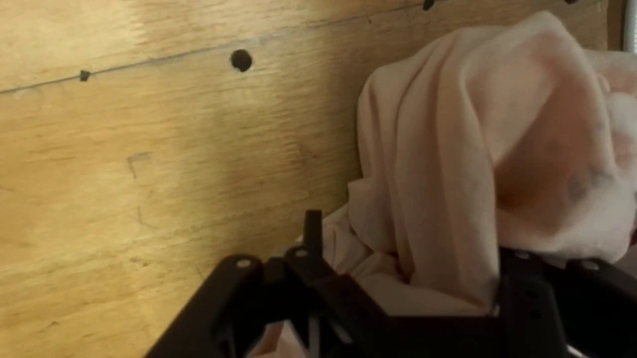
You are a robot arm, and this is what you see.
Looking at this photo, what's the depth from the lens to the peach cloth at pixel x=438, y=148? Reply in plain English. 12.1 centimetres, roughly.
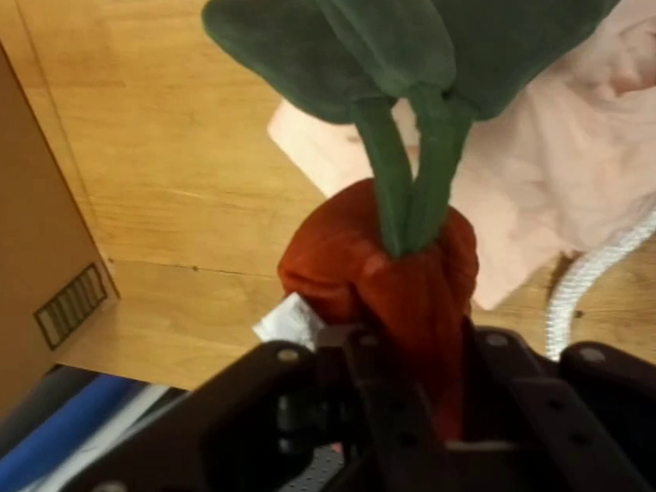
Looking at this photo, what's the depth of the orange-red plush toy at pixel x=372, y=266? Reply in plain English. 13.8 centimetres, roughly.
